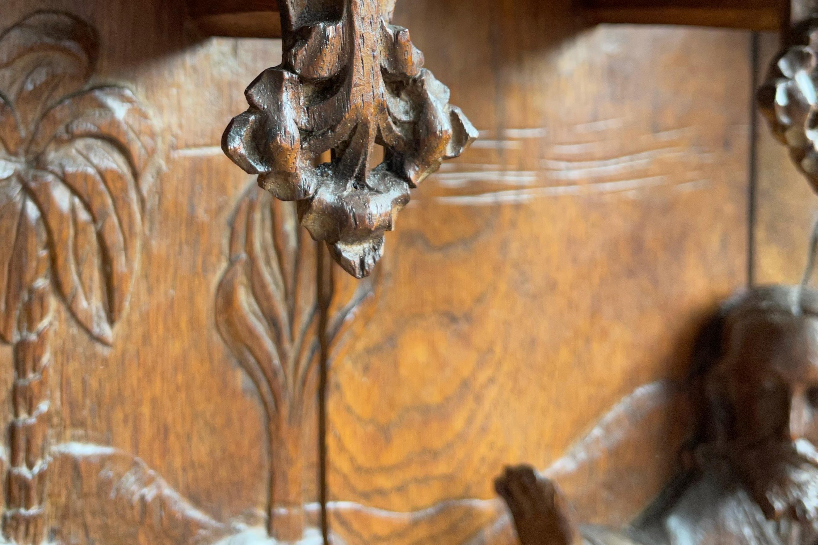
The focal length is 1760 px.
required jaw opening for the palm tree trunk = 0.8cm
the palm tree trunk longest dimension = 6.4cm
